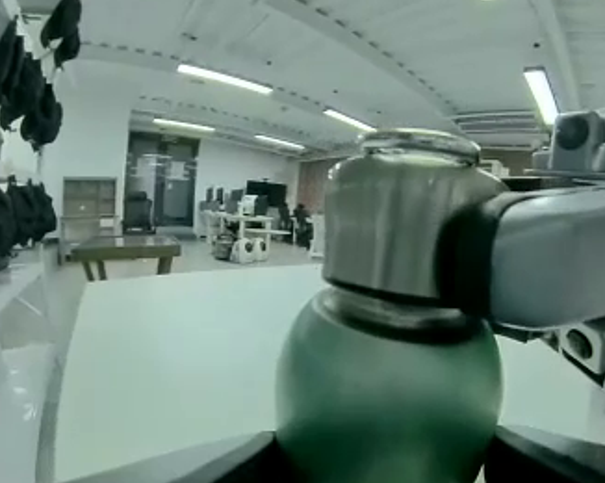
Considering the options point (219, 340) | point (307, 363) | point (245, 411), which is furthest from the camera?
point (219, 340)

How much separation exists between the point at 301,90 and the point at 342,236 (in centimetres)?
508.1

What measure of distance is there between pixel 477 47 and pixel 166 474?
11.810 ft

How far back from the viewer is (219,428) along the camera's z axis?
148 mm

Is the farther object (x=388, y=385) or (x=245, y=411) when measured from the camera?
(x=245, y=411)

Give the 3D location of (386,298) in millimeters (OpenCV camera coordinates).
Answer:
(22, 15, 69)

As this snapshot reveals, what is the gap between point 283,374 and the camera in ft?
0.290

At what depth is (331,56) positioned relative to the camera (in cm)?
334.6

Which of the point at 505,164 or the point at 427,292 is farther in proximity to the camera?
the point at 505,164

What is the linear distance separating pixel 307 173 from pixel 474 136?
10.013 ft

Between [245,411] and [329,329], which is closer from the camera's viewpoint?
[329,329]

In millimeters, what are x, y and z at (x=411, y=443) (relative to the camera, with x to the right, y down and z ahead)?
(28, 57, 62)

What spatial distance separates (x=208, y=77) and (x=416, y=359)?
416.0 cm

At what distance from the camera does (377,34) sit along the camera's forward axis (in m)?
2.701

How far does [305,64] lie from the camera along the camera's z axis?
3647mm

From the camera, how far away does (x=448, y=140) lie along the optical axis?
5.0 cm

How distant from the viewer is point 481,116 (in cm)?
366.0

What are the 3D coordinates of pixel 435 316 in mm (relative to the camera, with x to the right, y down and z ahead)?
(35, 20, 67)

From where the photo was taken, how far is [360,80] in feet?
12.597

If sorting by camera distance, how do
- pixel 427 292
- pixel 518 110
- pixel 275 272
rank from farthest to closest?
pixel 518 110, pixel 275 272, pixel 427 292

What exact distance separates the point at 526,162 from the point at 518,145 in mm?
351

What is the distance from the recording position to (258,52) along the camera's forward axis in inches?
137.59

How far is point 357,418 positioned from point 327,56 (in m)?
4.082
